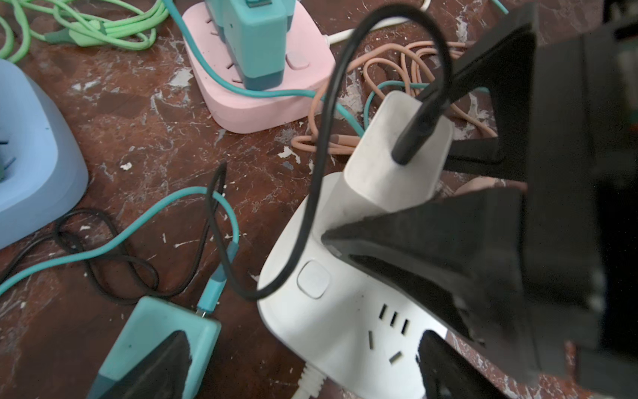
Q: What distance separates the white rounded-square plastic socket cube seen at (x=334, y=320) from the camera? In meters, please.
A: 0.125 m.
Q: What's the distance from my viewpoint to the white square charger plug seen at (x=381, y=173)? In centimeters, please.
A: The depth is 9.2 cm.
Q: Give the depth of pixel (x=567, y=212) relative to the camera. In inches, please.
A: That's 1.9 in.
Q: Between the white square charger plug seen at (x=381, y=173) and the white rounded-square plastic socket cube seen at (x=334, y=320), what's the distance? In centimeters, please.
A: Somewhere around 7.4 cm.
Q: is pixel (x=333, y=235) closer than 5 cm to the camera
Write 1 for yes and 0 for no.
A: 0
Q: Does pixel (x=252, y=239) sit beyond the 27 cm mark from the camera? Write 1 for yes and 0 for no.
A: 0
